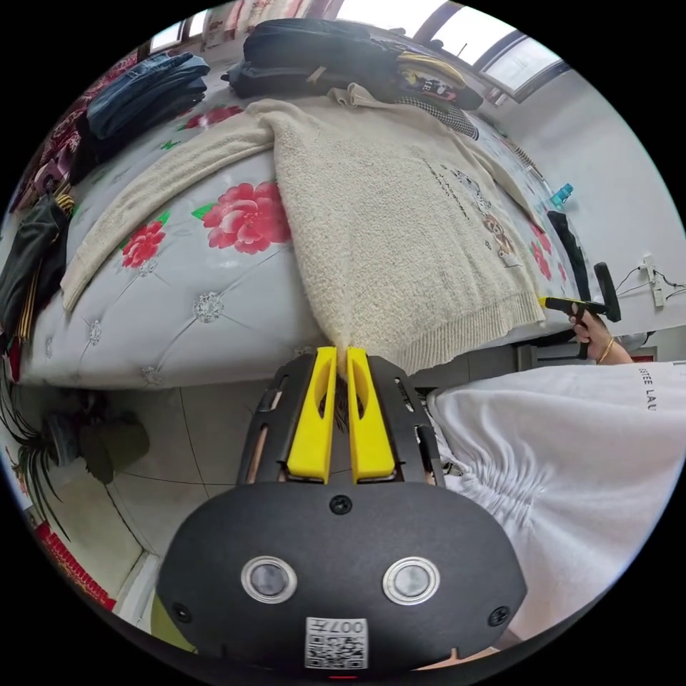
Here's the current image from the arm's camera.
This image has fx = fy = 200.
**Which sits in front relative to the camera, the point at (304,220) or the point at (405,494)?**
point at (405,494)

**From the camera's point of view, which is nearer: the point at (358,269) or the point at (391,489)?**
point at (391,489)

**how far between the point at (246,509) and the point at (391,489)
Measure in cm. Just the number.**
4.4

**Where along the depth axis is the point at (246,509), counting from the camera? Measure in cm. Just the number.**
4.2

